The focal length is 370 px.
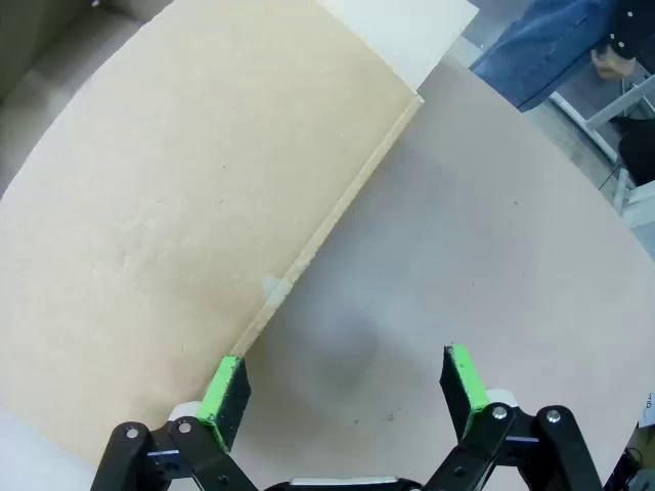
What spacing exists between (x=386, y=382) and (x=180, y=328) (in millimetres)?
169

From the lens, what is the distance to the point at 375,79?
16.5 cm

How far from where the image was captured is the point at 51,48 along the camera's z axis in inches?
10.24

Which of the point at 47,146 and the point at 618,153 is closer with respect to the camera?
the point at 47,146

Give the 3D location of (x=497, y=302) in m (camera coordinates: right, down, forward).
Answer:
(0.138, 0.040, 0.277)

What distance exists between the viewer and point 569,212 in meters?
0.30

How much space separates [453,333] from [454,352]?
0.497 feet

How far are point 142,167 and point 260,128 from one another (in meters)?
0.05

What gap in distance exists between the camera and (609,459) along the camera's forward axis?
268 mm

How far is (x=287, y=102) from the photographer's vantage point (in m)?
0.15

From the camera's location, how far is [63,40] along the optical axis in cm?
26.3

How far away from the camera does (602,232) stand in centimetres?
30.6

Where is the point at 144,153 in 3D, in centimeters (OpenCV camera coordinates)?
(-7.0, -3.8, 12.7)

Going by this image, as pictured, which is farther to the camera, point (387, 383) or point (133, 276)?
point (387, 383)

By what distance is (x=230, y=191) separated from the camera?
0.464ft

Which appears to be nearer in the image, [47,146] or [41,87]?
[47,146]

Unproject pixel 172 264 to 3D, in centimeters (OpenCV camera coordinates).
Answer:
(-5.9, 0.4, 13.4)

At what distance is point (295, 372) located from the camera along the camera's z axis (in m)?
0.25

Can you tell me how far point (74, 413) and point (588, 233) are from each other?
1.363 feet

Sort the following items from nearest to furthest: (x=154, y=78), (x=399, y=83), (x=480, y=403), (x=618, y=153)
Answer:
(x=480, y=403) → (x=154, y=78) → (x=399, y=83) → (x=618, y=153)

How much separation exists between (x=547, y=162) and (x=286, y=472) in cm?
35.3

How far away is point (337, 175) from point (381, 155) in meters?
0.03

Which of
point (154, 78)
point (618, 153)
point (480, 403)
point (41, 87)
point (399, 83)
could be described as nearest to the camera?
point (480, 403)
